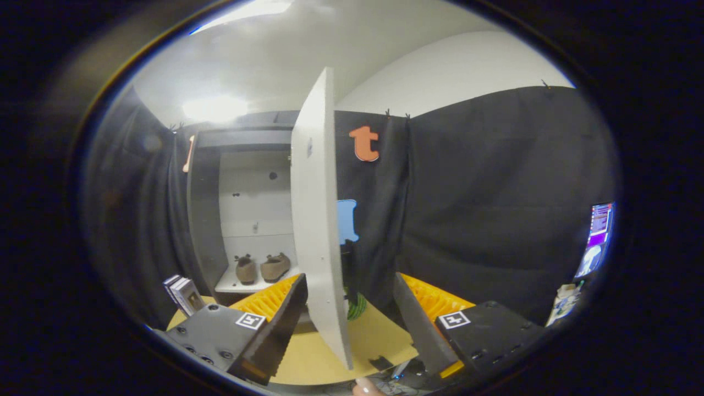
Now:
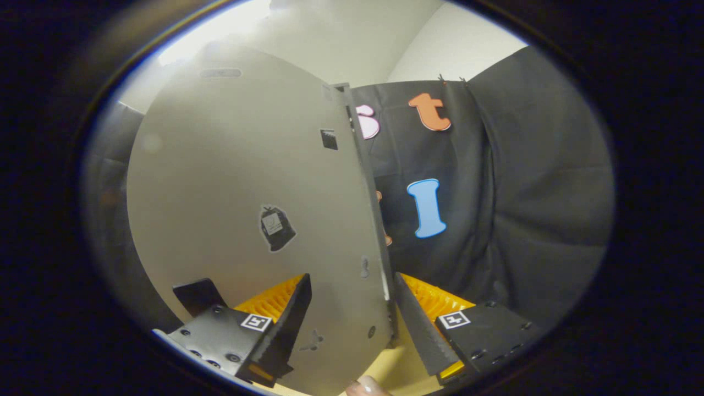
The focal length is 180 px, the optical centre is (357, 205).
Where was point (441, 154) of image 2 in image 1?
[363, 180]
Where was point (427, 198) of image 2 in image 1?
[346, 215]
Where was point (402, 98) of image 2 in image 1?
[345, 128]
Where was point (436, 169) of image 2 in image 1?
[356, 192]
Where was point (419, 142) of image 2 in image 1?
[347, 169]
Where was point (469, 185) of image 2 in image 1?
[382, 208]
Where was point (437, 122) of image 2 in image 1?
[367, 154]
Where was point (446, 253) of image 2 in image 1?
[358, 259]
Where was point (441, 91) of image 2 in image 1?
[382, 125]
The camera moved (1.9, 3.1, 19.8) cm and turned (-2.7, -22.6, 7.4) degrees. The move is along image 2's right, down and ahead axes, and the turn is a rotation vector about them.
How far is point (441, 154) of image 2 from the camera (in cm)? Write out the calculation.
Same point in image 1: (363, 180)
Lens distortion: too large to triangulate
Estimated depth ≈ 71.8 cm
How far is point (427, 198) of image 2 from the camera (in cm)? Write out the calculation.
Same point in image 1: (346, 215)
Lens distortion: small
With the camera's turn undone = (346, 215) rotated by (2.7, 22.6, -7.4) degrees = (420, 203)
Shift in x = 420 - 427 = -7 px, too small to triangulate
Estimated depth ≈ 75.0 cm
